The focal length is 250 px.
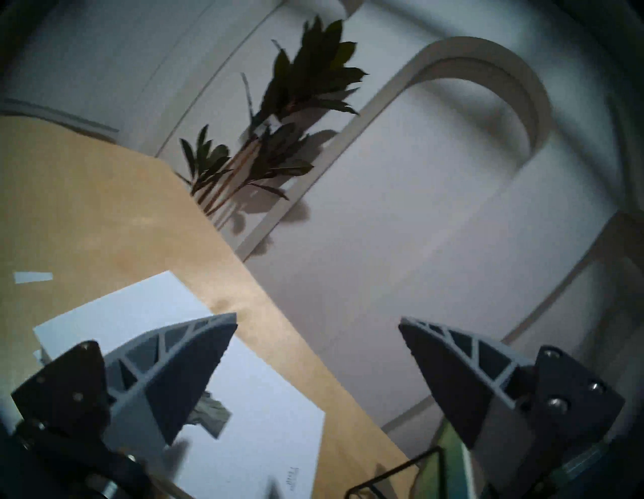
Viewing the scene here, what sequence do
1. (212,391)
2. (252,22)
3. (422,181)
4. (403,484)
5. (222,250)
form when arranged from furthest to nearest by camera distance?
(252,22)
(422,181)
(222,250)
(403,484)
(212,391)

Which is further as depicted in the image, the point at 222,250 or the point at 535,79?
the point at 535,79

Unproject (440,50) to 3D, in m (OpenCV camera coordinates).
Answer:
(0.682, -1.112, 1.165)

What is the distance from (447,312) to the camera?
1.121 m

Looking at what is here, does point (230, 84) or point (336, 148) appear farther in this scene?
point (230, 84)

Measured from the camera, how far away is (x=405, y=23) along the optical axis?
3.719 feet

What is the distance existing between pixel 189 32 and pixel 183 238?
2.356 metres

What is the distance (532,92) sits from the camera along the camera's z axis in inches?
41.12

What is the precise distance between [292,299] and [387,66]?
56.94 inches

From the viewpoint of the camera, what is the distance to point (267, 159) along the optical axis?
3.811 ft

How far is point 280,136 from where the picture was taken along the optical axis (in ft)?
3.919

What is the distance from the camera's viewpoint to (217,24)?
157.9 cm

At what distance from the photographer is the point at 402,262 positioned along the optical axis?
4.411 feet

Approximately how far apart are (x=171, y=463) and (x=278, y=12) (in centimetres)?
247.8

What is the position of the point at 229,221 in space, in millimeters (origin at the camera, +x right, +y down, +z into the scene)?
(-551, -172, 1490)

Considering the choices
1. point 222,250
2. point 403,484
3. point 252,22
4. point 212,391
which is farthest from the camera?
point 252,22

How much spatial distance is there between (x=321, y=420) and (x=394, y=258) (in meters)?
1.165

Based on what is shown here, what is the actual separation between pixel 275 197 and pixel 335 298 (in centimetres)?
69.2

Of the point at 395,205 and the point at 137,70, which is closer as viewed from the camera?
the point at 395,205

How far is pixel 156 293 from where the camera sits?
252mm

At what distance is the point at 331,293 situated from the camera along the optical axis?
147.7 cm

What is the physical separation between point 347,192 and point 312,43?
0.772m

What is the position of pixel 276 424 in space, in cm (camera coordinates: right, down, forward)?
(-4.3, 18.2, 23.7)
